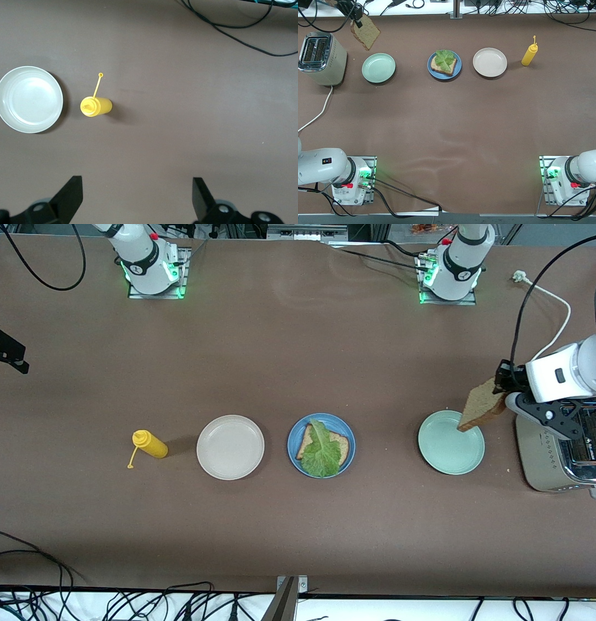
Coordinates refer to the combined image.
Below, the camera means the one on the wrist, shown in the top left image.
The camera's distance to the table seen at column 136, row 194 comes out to 591 mm.
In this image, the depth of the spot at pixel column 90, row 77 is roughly 575 mm.
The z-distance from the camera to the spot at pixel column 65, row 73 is 575 mm.
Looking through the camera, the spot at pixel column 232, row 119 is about 580 mm away.
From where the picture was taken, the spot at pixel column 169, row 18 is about 567 mm away.
